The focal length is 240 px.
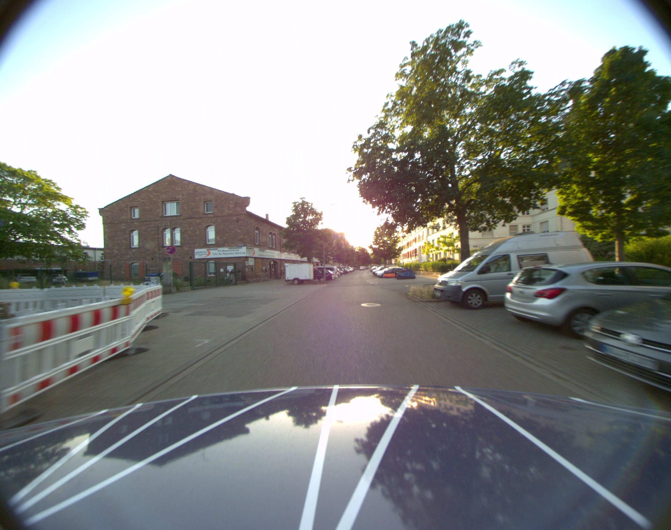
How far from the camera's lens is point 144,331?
6319 mm

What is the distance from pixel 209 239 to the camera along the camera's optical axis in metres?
25.7

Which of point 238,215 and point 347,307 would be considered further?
point 238,215

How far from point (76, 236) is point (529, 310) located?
2125 inches

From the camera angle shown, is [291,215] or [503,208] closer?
[503,208]

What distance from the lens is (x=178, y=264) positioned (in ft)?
85.4

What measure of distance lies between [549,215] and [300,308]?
1478 inches

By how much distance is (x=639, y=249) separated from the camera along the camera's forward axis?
42.1 ft

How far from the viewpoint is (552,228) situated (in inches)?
1218

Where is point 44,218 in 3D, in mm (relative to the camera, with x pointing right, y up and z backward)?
(-35819, 5996, -28838)

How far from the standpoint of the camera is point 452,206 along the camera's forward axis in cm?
1191

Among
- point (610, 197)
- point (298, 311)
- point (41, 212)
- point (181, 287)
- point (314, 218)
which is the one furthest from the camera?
point (41, 212)

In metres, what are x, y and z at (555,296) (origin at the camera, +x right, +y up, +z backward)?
(4.31, -0.57, -4.64)

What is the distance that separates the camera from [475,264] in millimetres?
8298

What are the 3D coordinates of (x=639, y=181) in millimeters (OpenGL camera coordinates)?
(11841, 3358, -9226)

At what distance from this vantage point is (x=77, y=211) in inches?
1216

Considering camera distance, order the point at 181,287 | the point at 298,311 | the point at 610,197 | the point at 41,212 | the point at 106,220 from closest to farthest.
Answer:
the point at 298,311 < the point at 610,197 < the point at 181,287 < the point at 106,220 < the point at 41,212

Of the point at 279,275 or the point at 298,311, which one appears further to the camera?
the point at 279,275

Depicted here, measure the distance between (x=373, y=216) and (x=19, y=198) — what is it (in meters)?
40.6

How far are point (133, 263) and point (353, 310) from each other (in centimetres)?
3005

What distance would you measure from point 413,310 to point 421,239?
58401 millimetres

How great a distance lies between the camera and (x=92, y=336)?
3701mm

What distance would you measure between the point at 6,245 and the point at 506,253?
50863mm
